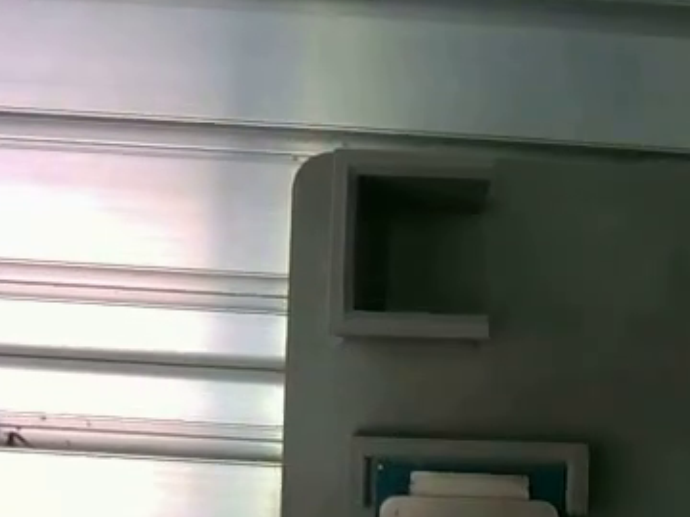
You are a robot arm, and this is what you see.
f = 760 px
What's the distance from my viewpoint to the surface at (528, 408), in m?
Depth: 0.186 m.
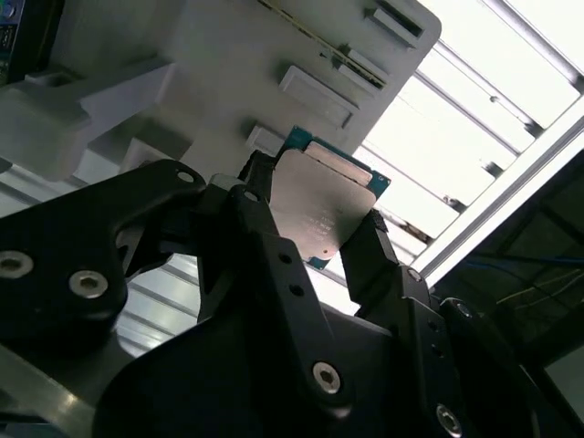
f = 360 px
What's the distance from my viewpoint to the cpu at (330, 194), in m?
Depth: 0.145 m.
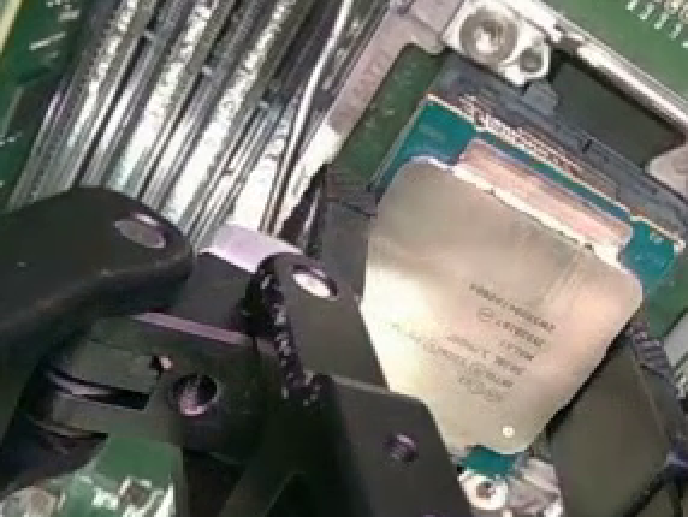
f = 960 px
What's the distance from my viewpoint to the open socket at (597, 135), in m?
Depth: 0.154 m.
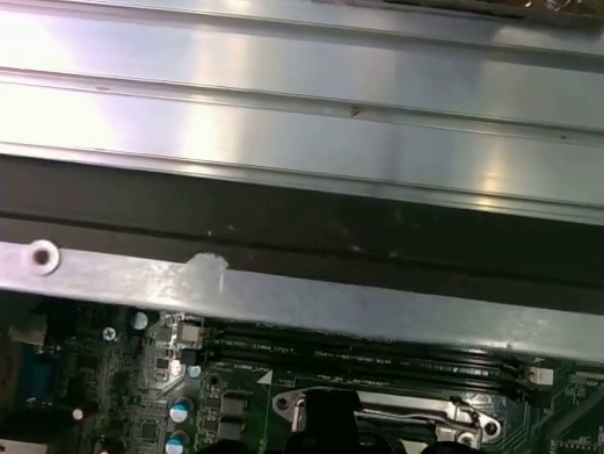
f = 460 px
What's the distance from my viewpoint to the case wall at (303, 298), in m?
Depth: 0.062 m.
